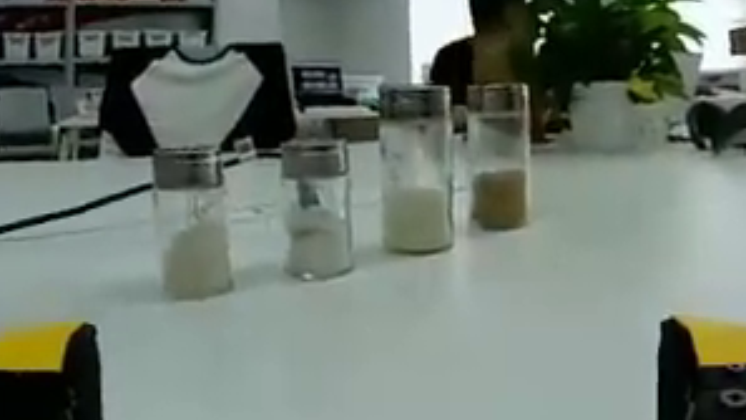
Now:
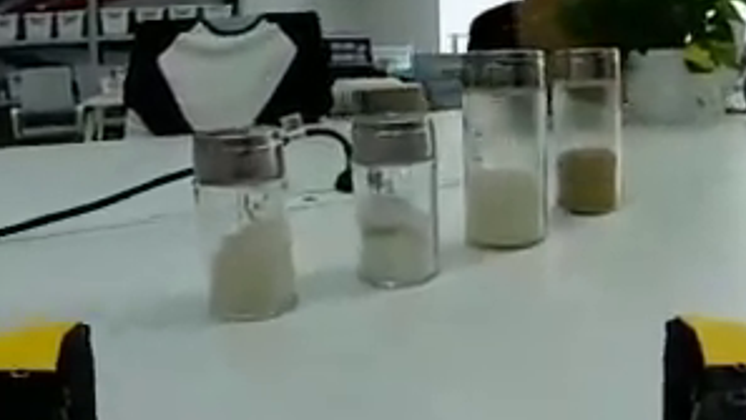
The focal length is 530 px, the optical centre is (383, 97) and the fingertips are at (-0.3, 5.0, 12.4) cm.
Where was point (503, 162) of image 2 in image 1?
[417, 181]
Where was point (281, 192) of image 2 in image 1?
[223, 200]
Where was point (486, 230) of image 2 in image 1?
[400, 238]
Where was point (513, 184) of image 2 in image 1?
[425, 200]
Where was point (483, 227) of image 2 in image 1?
[398, 235]
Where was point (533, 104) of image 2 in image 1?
[441, 132]
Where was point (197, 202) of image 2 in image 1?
[154, 207]
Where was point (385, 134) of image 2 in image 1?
[308, 154]
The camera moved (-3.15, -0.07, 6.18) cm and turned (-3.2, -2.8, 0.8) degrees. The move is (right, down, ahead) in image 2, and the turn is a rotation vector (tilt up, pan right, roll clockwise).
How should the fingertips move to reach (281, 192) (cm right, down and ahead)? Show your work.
Same point in image 1: (223, 200)
Lens distortion: too large to triangulate
Depth: about 23.5 cm
Right of the camera: about -4.7 cm
Down from the camera: about 4.3 cm
Offset = (right, down, depth) - fingertips = (-4.7, 4.3, 23.5) - (-0.3, 5.0, 12.4) = (-4.4, -0.7, 11.1) cm
Between the fingers? no
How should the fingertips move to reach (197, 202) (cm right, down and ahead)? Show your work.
Same point in image 1: (154, 207)
Lens distortion: too large to triangulate
Depth: about 22.9 cm
Right of the camera: about -8.6 cm
Down from the camera: about 4.8 cm
Offset = (right, down, depth) - fingertips = (-8.6, 4.8, 22.9) - (-0.3, 5.0, 12.4) = (-8.3, -0.2, 10.5) cm
Between the fingers? no
